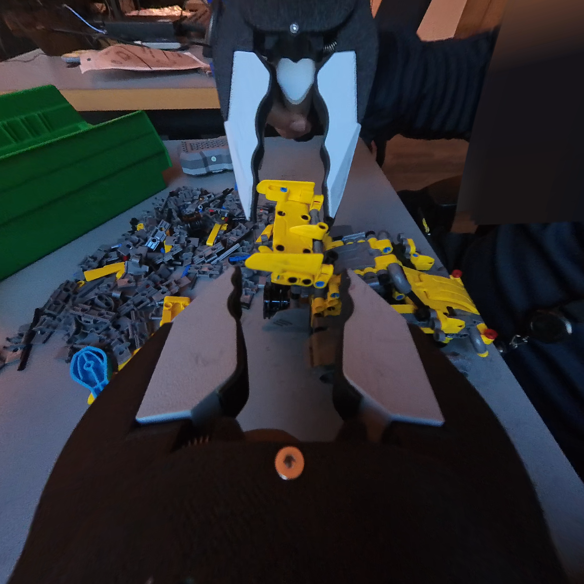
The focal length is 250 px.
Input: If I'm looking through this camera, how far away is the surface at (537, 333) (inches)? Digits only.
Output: 9.2
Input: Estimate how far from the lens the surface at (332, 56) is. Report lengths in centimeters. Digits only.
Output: 15.1
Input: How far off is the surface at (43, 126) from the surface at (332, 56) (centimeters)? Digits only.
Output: 46.9
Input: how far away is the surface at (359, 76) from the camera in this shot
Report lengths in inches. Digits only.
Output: 6.0
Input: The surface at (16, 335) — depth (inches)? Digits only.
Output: 8.6
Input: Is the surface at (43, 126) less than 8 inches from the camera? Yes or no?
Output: no
